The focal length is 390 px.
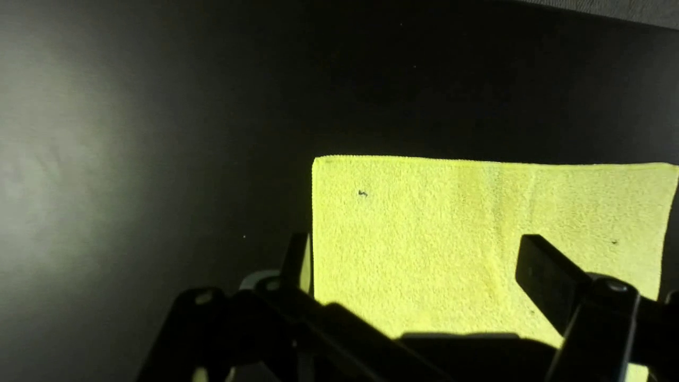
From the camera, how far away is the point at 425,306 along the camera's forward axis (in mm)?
393

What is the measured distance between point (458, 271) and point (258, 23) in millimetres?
296

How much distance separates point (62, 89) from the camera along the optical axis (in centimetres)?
32.7

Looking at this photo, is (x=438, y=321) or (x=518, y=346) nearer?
(x=518, y=346)

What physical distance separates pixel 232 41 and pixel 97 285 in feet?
0.84

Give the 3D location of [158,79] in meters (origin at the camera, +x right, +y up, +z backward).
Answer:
(-0.157, 0.097, -0.332)

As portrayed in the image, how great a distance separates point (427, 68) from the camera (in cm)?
34.9

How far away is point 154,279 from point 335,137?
0.22 metres

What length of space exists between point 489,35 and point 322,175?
195mm

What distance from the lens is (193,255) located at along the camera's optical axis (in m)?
0.36

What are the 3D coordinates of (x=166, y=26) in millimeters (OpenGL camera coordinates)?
(-148, 139, -324)

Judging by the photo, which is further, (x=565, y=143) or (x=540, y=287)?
(x=565, y=143)

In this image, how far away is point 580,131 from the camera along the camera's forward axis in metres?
0.37

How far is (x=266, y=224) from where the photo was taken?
36.5 centimetres

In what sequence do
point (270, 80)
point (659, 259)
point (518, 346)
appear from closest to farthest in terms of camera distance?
point (518, 346), point (270, 80), point (659, 259)

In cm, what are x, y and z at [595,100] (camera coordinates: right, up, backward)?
(23.8, 8.8, -36.8)

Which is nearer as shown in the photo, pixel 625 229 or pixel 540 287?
pixel 540 287

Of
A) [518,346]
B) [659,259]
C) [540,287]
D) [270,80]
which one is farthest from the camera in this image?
[659,259]

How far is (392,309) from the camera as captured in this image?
0.39 metres

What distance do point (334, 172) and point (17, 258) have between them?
0.975 feet

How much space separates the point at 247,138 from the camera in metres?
0.35

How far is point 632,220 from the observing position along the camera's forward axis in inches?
15.55

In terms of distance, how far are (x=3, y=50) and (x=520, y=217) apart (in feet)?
1.56
